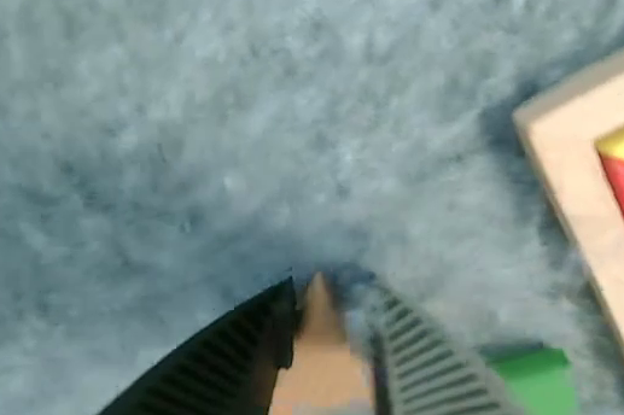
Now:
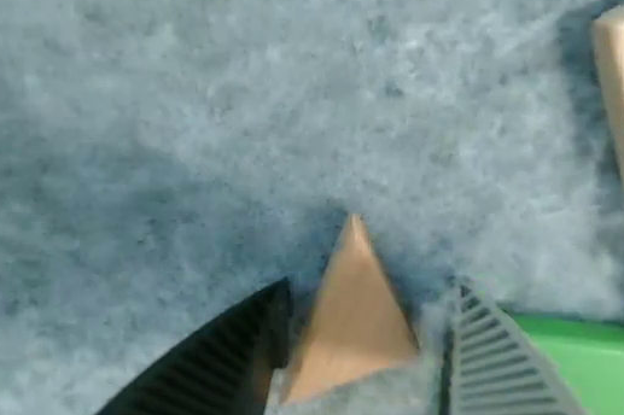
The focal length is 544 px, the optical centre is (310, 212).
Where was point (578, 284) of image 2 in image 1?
[540, 323]
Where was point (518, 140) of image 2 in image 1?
[462, 213]
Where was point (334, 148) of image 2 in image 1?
[300, 238]
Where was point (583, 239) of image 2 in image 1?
[538, 286]
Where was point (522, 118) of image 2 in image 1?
[462, 196]
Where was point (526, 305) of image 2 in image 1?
[496, 345]
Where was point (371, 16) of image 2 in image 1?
[312, 130]
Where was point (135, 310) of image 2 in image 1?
hidden
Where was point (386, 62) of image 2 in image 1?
[333, 165]
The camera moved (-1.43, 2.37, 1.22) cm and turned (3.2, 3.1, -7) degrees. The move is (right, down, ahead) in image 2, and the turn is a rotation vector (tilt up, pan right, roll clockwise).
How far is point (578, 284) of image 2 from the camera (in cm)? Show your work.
In image 1: (540, 323)
Lens distortion: small
Corrected for the turn = (540, 323) rotated by (-3.2, -3.1, 7) degrees = (492, 378)
Disparity in y = 378 − 284 = 94 px
Pixels from centre = 378 − 212 = 166 px
Depth = (focal length × move down − pixels from centre × move ahead) / disparity = (544 × 2.37 − 166 × 1.22) / 94 = (1289.28 − 202.52) / 94 = 1086.76 / 94 = 11.6 cm
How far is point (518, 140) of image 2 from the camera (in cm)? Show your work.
In image 1: (462, 213)
Lens distortion: small
Corrected for the turn = (462, 213) rotated by (-3.2, -3.1, 7) degrees = (428, 260)
Disparity in y = 260 − 140 = 120 px
Pixels from centre = 260 − 212 = 48 px
Depth = (focal length × move down − pixels from centre × move ahead) / disparity = (544 × 2.37 − 48 × 1.22) / 120 = (1289.28 − 58.56) / 120 = 1230.72 / 120 = 10.3 cm
